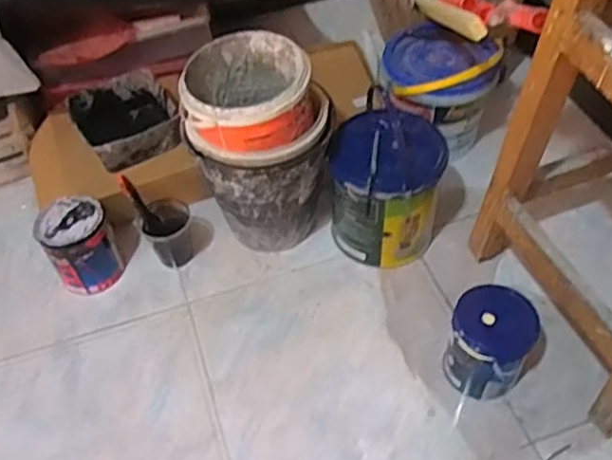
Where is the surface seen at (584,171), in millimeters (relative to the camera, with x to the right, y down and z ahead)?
(424, -89, 965)

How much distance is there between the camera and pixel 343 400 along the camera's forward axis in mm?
916

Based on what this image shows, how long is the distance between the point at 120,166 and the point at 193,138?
8.23 inches

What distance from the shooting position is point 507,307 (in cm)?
83.4

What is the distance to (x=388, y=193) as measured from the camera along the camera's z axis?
92.5 cm

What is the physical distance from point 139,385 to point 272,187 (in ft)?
1.168

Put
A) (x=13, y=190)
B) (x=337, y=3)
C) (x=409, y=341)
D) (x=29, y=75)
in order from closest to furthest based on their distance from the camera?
(x=409, y=341) → (x=29, y=75) → (x=13, y=190) → (x=337, y=3)

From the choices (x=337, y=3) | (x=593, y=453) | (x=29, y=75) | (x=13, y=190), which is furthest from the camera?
(x=337, y=3)

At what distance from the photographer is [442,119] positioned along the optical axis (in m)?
1.093

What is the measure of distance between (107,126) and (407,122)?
52.7 centimetres

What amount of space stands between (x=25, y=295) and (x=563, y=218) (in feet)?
3.011

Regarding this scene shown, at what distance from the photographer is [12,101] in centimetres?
107.7

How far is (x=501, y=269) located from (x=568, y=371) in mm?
186

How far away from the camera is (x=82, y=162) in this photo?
1.170m

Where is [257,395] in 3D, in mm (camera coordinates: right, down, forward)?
(-71, 243, 930)

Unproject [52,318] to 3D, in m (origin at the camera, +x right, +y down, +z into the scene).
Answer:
(-0.407, 0.142, 1.024)

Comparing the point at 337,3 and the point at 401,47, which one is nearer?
the point at 401,47

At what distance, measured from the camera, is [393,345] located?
963mm

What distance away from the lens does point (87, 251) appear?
972mm

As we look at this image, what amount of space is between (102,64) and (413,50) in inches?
22.34

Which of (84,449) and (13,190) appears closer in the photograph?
(84,449)

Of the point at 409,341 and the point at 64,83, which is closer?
the point at 409,341

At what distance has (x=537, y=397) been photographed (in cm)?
91.2
